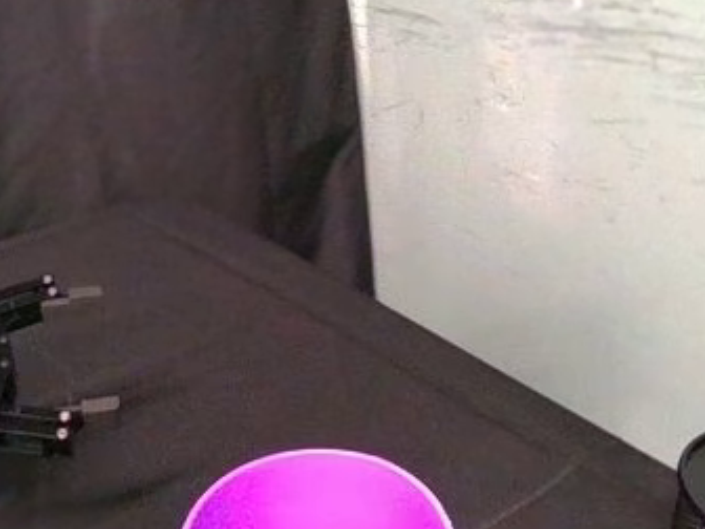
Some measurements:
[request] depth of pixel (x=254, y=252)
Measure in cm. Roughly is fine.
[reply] ~76 centimeters.
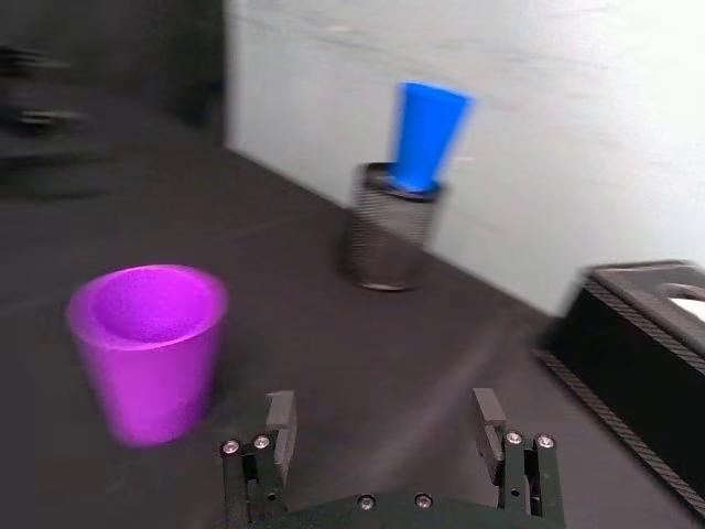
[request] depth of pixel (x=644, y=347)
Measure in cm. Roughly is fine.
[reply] ~28 centimeters.
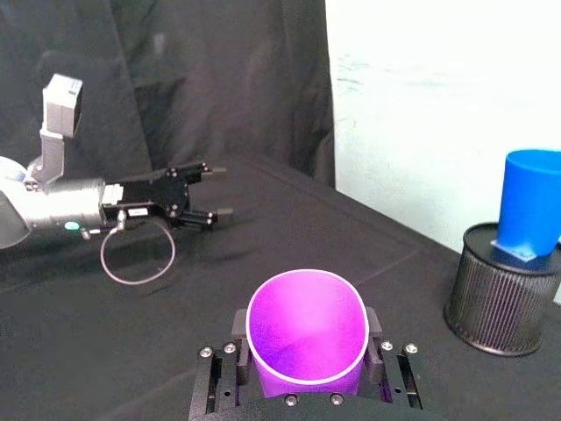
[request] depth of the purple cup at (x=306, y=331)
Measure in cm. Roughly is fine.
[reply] ~17 centimeters.
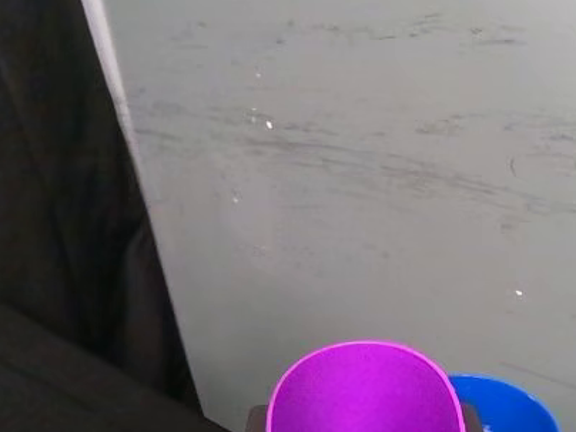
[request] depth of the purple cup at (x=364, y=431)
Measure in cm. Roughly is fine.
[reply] ~17 centimeters.
